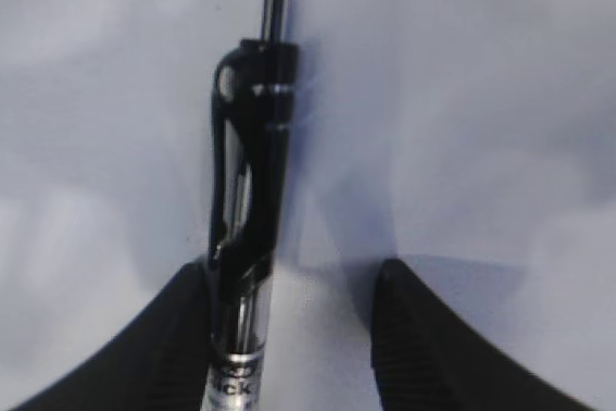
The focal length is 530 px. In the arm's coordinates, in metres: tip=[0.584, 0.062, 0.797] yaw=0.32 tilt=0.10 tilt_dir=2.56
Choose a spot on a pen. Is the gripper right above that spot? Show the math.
Pen: at (253, 77)
Spot straight below the gripper: (288, 272)
Gap right in the picture ≈ -0.007 m
Gap up in the picture ≈ 0.046 m
Picture right, in the arm's axes = (cos(yaw), sin(yaw)) = (cos(0.32), sin(0.32)) = (0.949, 0.315)
Picture up, in the arm's axes = (-sin(yaw), cos(yaw)) = (-0.315, 0.949)
Move = gap right × picture right + gap up × picture up = -0.007 × (0.949, 0.315) + 0.046 × (-0.315, 0.949) = (-0.021, 0.041) m
Target = tip + move = (0.584, 0.062) + (-0.021, 0.041) = (0.563, 0.103) m
Length of the move = √((-0.021)² + 0.041²) = 0.046 m
Lined up (within 0.02 m)? 0.046 ≥ 0.02, so no
